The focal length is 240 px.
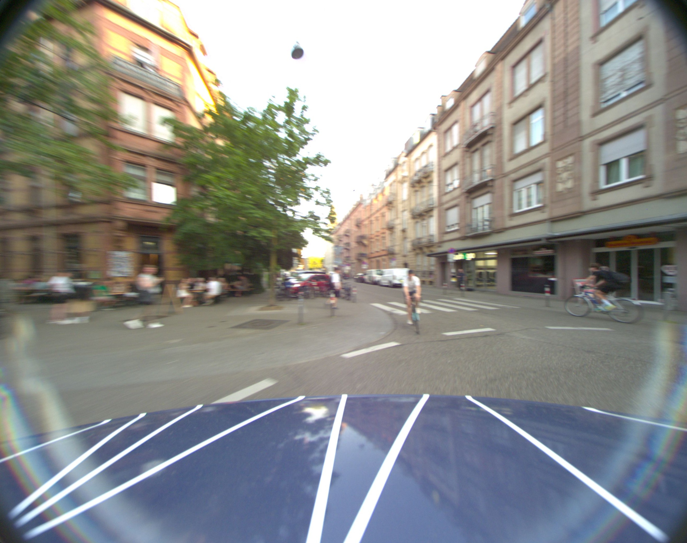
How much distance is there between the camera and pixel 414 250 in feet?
90.7

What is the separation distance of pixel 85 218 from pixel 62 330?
8.79 m

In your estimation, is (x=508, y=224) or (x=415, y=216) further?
(x=415, y=216)

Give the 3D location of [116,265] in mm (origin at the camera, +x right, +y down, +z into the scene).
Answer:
(-12297, -445, 12972)

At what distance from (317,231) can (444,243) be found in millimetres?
16215

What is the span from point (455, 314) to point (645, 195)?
334 inches

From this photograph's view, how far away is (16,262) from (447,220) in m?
30.0

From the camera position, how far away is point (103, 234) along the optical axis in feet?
41.6

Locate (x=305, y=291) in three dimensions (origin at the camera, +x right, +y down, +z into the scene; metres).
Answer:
(-2.38, 1.04, 14.54)

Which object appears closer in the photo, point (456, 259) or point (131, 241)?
point (131, 241)

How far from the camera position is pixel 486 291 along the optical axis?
17.1 metres

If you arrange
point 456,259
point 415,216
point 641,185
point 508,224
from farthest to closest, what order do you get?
point 415,216, point 456,259, point 508,224, point 641,185

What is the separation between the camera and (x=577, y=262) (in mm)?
11473

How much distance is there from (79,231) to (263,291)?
1025 centimetres

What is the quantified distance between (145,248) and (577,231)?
75.3 feet

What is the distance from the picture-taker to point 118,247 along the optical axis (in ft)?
42.4

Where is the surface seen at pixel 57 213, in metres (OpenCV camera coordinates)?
(-15.96, -3.39, 13.39)

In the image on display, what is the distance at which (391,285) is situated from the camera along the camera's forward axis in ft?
79.9

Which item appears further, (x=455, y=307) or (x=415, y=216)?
(x=415, y=216)

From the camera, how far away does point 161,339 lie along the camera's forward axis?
6290 millimetres

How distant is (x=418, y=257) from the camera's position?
2752cm

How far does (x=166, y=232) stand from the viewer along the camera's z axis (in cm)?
1448

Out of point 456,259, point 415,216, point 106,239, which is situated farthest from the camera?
point 415,216
